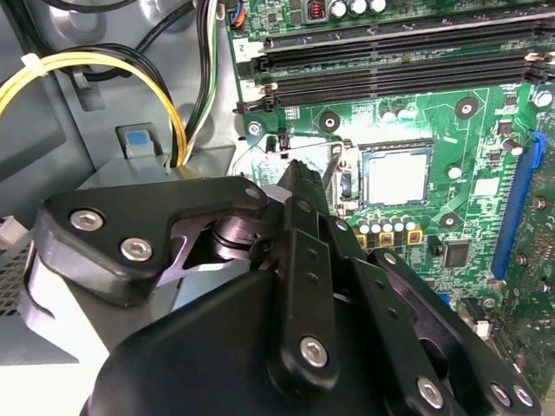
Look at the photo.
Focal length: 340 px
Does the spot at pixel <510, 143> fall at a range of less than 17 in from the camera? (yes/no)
Yes.

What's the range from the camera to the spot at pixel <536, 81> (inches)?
About 6.5 in.

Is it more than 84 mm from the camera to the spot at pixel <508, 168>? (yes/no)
Yes.

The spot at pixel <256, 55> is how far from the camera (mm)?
About 163 mm.

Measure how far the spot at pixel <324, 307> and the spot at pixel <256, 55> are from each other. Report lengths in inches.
About 5.1 in.

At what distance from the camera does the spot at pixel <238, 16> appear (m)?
About 0.158 m.

